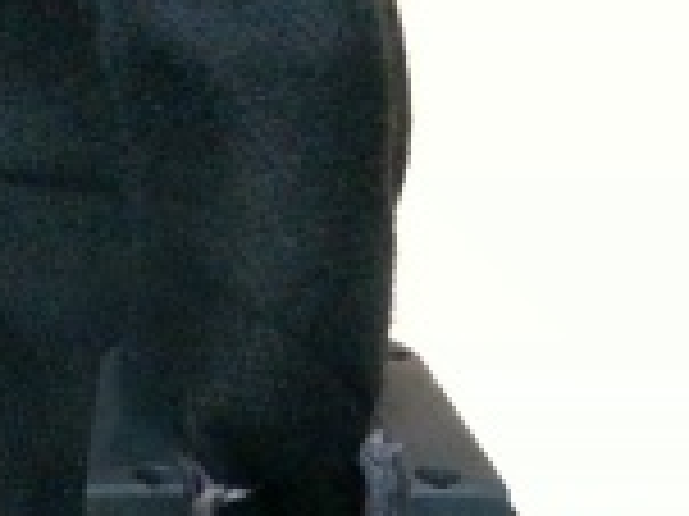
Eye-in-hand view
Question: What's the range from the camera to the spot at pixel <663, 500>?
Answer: 20.0 cm.

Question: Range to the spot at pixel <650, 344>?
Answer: 21.4 cm.

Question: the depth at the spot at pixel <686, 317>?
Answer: 21.6 cm.

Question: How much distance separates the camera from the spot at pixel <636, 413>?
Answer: 20.7 cm.

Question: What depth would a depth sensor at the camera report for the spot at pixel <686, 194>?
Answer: 22.8 cm.

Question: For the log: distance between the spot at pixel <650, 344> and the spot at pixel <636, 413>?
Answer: 1.5 cm.

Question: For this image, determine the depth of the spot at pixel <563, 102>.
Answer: 23.8 cm.

